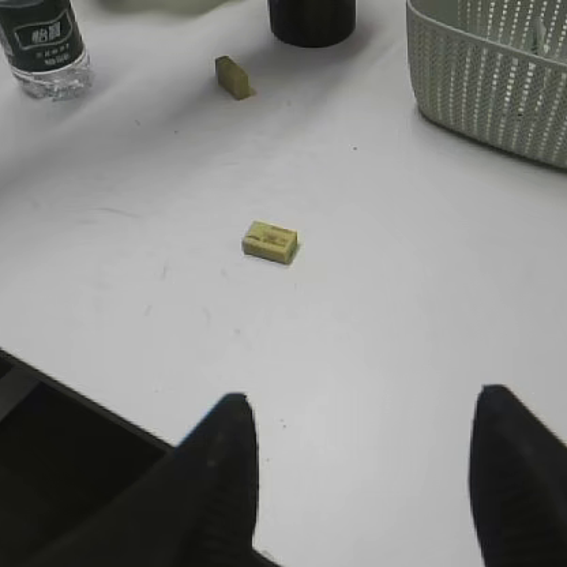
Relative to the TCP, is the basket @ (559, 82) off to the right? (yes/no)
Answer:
Yes.
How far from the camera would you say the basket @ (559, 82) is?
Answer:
0.44 metres.
